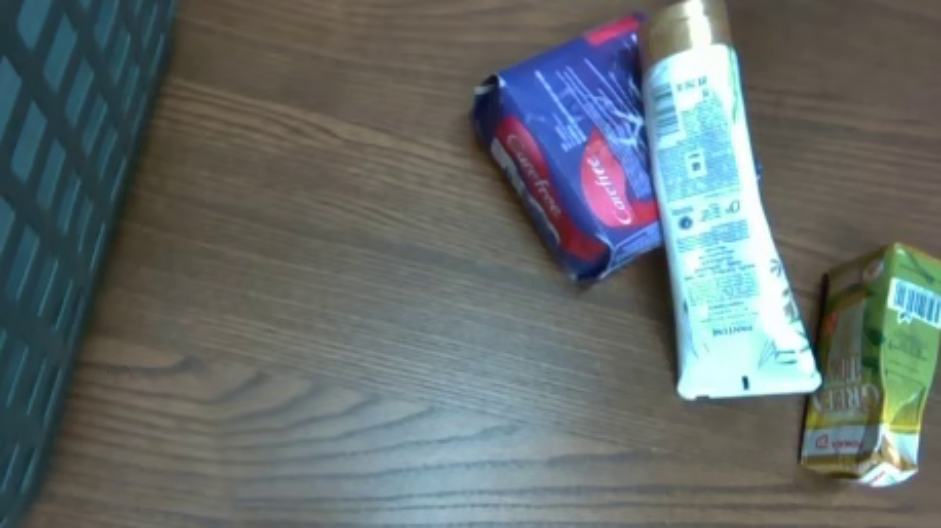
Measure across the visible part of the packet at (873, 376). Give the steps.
True size ≈ 13.7 cm
Edges: (857, 479), (894, 246)
Apparent size = sqrt((894 - 857)^2 + (479 - 246)^2) = 236 px
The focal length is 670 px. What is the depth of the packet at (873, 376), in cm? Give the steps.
Distance = focal length * true size / apparent size = 670 * 13.7 / 236 = 38.9 cm
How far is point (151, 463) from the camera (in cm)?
34.0
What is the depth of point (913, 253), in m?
0.385
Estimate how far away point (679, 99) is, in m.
0.344
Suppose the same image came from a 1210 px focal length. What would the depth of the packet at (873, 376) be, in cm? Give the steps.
Distance = focal length * true size / apparent size = 1210 * 13.7 / 236 = 70.2 cm
